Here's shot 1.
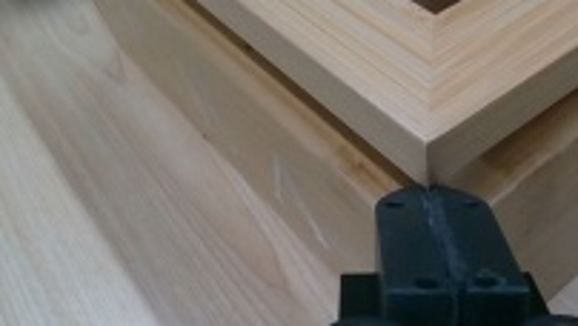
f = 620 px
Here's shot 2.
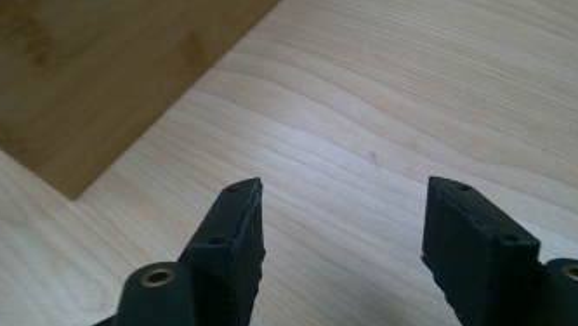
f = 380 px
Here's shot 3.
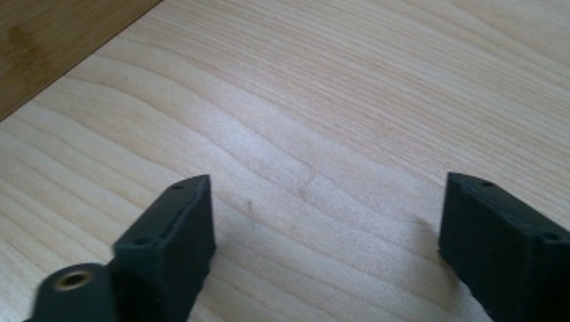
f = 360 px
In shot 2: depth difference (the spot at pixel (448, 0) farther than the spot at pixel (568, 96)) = 43 millimetres.
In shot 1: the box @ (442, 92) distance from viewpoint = 92 millimetres.
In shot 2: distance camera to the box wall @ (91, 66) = 142 millimetres.
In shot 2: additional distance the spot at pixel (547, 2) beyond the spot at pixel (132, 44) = 41 millimetres.
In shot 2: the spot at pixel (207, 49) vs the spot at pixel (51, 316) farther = The spot at pixel (207, 49).
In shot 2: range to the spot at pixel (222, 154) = 165 millimetres.
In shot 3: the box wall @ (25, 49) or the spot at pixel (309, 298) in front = The spot at pixel (309, 298).
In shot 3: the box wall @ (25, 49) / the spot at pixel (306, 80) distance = 100 millimetres.
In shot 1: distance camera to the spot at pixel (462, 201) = 94 millimetres.
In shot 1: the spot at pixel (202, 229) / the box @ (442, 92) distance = 151 millimetres.
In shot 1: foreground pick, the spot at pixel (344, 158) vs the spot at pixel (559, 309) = The spot at pixel (344, 158).
